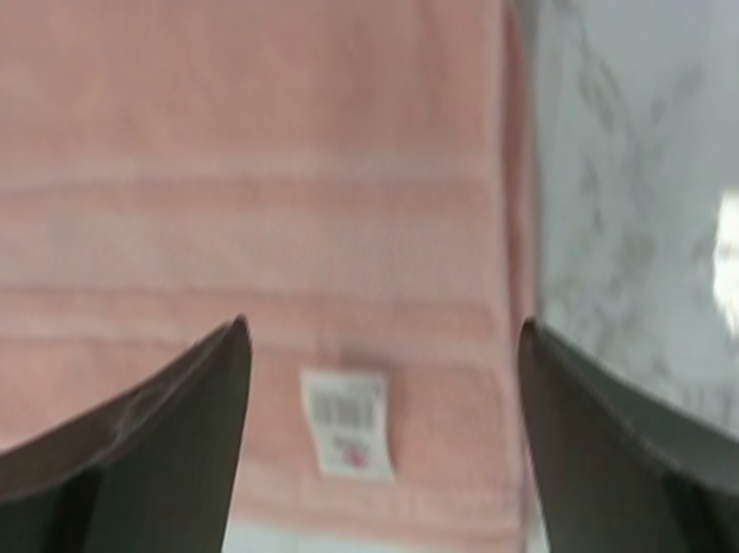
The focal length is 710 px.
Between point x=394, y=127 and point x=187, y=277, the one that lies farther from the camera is point x=187, y=277.
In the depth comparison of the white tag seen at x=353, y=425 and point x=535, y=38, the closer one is point x=535, y=38.
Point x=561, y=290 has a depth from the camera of 23.3 centimetres.
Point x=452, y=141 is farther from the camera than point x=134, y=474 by 14.9 centimetres.
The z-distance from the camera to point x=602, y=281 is 22.7 centimetres.
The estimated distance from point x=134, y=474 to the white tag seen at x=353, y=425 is 17.5 centimetres.
